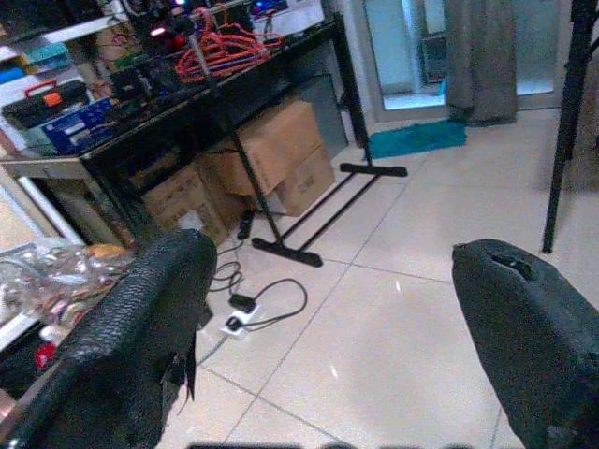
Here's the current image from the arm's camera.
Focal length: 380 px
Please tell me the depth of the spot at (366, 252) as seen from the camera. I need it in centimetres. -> 136.0 centimetres
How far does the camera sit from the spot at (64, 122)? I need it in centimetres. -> 116.9 centimetres
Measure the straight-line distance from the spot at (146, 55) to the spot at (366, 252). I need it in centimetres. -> 103.6 centimetres
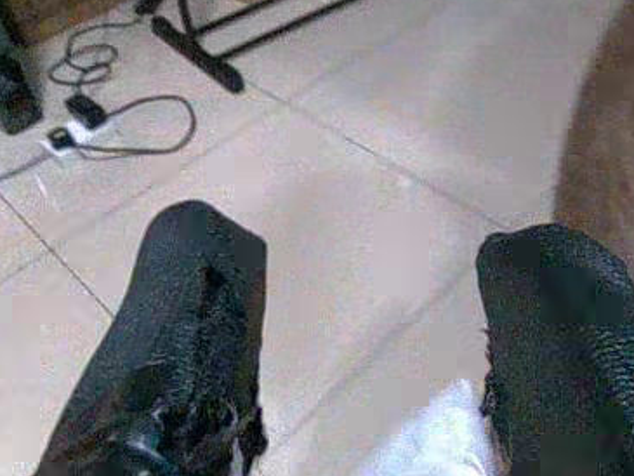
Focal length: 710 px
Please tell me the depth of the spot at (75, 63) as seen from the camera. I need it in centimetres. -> 156.9 centimetres
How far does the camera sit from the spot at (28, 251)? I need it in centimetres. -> 120.6 centimetres
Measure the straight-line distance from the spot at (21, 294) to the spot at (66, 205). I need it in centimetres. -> 19.6 centimetres
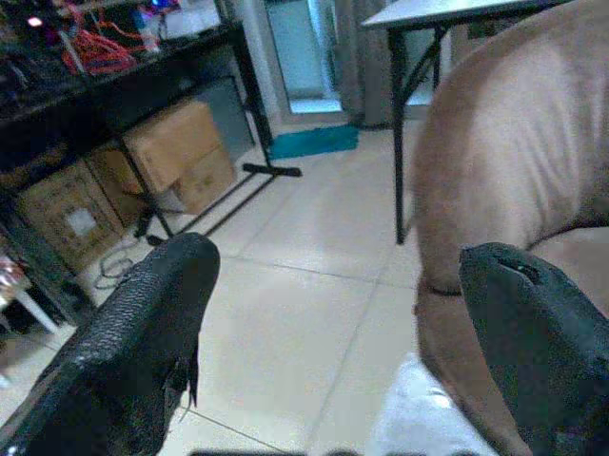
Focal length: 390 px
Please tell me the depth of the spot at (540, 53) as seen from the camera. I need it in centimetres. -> 62.7 centimetres
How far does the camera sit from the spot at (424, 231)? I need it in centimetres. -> 58.5 centimetres
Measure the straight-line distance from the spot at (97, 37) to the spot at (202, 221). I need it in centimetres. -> 78.9 centimetres
